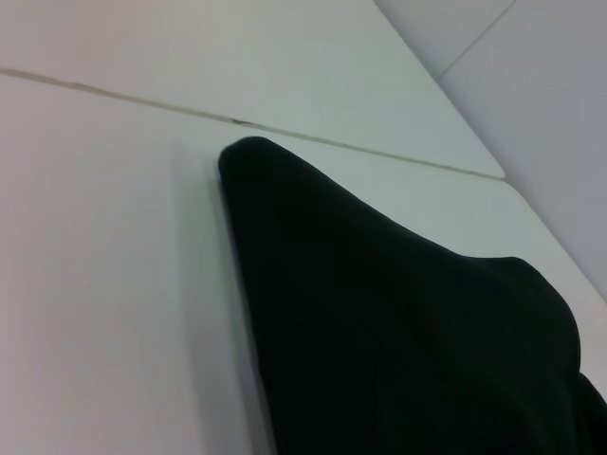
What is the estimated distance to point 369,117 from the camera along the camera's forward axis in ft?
1.83

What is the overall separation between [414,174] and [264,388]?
1.107 ft

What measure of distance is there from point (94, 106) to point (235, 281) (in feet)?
0.38

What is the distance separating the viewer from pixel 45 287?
21.3 centimetres

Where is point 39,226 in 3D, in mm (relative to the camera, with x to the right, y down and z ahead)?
(-101, -2, 228)

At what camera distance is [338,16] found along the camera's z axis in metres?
0.71

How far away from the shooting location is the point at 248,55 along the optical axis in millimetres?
464

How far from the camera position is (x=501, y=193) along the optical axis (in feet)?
2.24

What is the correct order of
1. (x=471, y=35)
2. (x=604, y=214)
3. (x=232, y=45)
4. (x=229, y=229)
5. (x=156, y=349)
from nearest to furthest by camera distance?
1. (x=156, y=349)
2. (x=229, y=229)
3. (x=232, y=45)
4. (x=604, y=214)
5. (x=471, y=35)

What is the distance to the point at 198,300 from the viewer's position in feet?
0.84

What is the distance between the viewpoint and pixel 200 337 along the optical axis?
24.4 cm

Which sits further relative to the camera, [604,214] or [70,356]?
[604,214]

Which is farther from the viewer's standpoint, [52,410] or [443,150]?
[443,150]

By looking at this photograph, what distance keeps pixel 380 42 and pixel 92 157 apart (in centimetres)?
57.7

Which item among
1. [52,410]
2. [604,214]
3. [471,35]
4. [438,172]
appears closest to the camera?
[52,410]

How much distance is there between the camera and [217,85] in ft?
1.31

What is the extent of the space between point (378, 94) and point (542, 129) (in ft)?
0.81

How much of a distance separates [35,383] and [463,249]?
15.10 inches

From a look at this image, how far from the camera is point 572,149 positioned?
27.92 inches

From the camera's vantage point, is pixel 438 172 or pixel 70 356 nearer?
pixel 70 356

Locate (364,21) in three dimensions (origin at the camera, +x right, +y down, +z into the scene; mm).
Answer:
(91, -283, 782)

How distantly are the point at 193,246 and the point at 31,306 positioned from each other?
0.09 metres

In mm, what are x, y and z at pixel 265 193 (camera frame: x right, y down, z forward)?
(-17, -20, 314)
